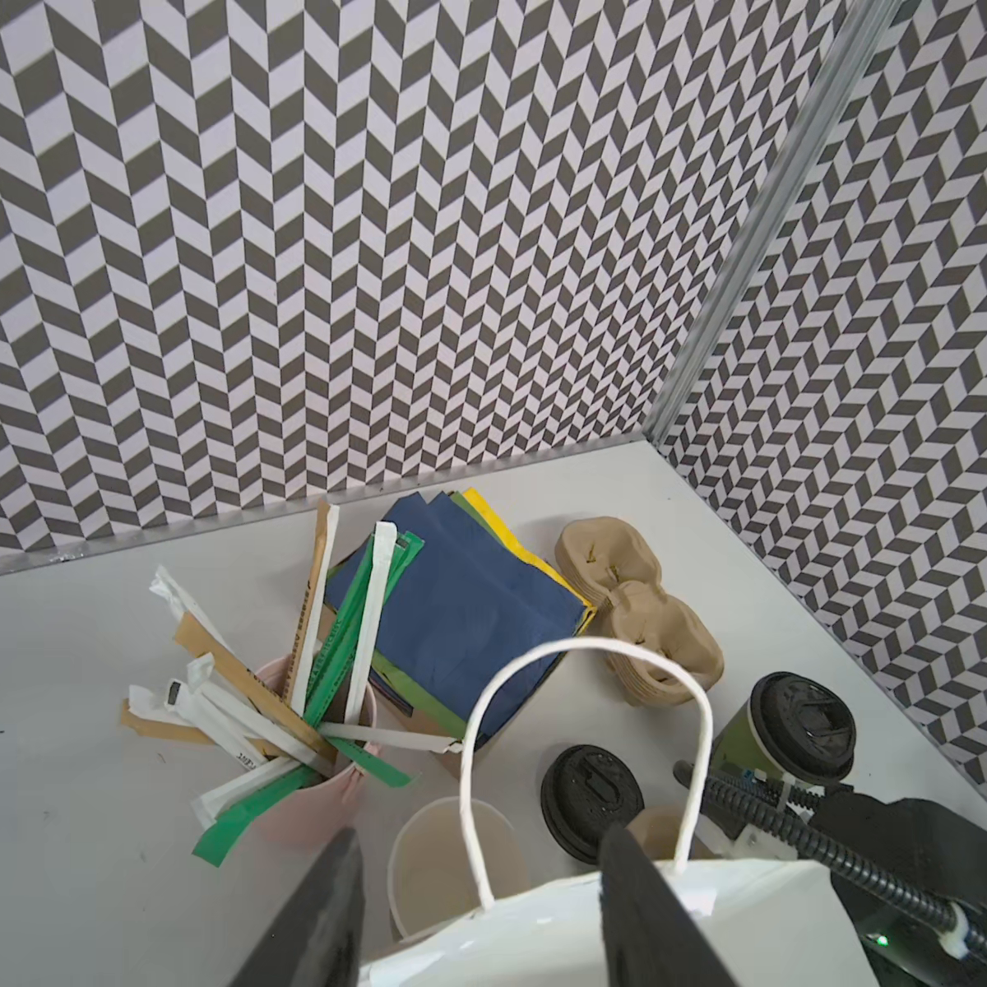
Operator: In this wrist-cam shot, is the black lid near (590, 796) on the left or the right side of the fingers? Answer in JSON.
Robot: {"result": "right"}
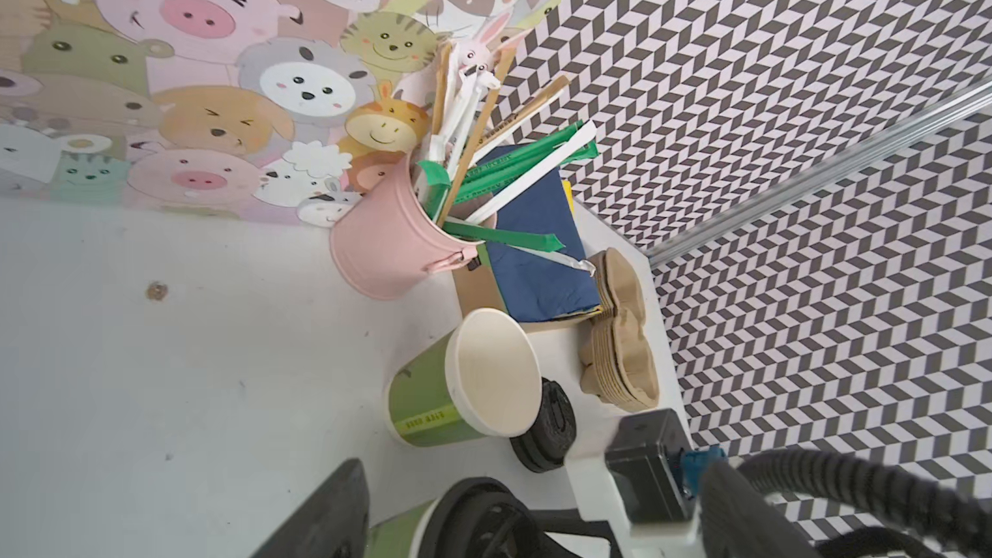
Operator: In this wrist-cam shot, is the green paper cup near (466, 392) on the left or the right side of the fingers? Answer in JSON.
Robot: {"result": "left"}
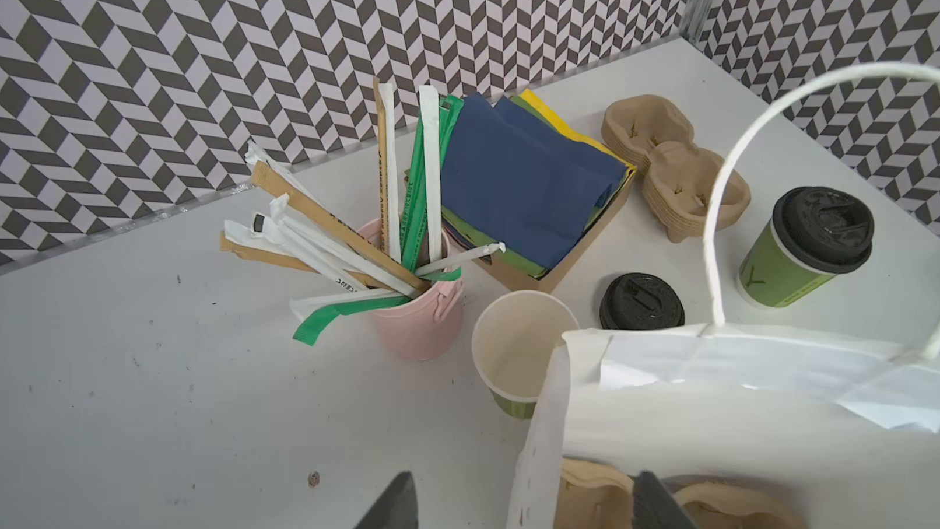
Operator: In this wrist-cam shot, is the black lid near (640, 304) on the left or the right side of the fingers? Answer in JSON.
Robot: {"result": "right"}
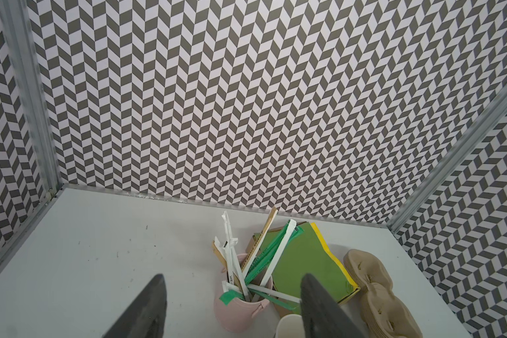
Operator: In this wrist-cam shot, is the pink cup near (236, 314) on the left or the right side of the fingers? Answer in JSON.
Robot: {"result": "right"}
